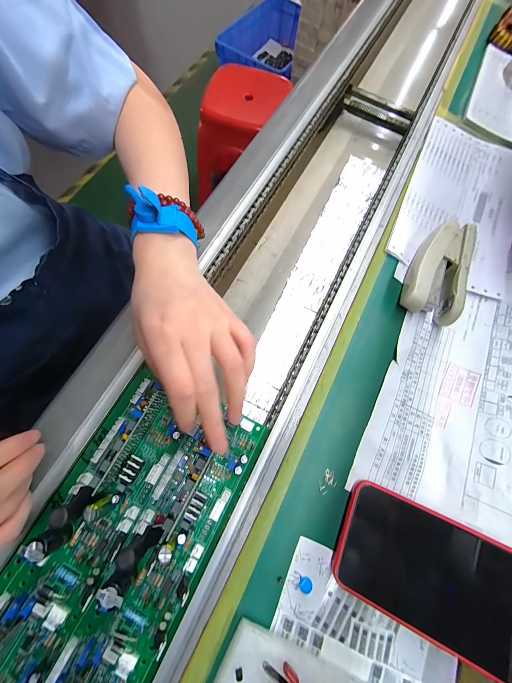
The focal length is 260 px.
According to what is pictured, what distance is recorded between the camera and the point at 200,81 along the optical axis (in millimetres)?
1661

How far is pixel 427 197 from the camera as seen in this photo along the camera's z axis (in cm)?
31.3

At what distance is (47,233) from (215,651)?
361 millimetres

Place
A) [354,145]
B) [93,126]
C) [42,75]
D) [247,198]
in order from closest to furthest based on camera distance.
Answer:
[42,75], [93,126], [247,198], [354,145]

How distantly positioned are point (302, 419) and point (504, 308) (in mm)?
253

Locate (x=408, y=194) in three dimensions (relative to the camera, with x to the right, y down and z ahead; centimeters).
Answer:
(18.6, -17.9, 31.2)

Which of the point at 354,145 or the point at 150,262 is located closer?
the point at 150,262

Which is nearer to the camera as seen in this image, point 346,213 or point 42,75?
point 42,75

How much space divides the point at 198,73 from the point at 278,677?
243.4 centimetres

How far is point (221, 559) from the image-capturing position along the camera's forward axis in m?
0.20

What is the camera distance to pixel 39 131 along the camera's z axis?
220mm

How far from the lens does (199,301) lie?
0.18 metres

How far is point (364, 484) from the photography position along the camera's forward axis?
0.698 ft

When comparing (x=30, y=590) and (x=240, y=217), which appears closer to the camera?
(x=30, y=590)

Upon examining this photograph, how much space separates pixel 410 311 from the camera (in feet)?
0.89

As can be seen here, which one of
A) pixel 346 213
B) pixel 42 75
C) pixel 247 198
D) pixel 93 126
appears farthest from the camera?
pixel 346 213

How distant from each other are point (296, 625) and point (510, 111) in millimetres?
675

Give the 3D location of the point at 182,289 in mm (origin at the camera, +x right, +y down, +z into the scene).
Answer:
(-53, -38, 184)

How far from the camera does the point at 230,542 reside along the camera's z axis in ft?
0.67

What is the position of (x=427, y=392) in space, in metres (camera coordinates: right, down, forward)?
(0.167, 0.050, 0.249)

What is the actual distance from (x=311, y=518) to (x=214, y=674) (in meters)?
0.11

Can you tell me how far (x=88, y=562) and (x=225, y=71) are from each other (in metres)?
1.19

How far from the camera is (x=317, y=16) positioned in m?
1.08
